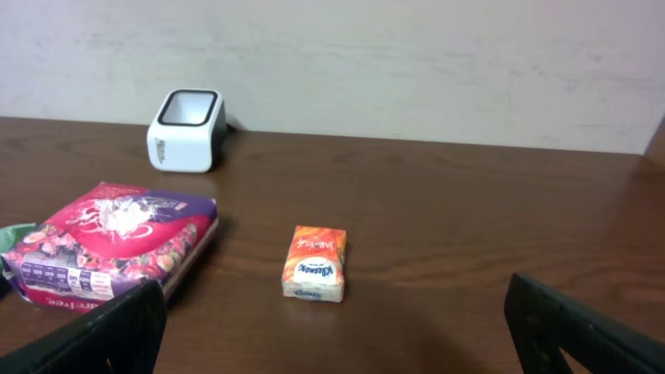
Operator: After a pan to centre the packet @ (x=128, y=237) that goes twice as far as needed, on which side of centre does the packet @ (x=128, y=237) end up, right or left?
Robot: right
Operator: Would the packet @ (x=128, y=237) survive a crop that discards the right half of the image?
Robot: yes
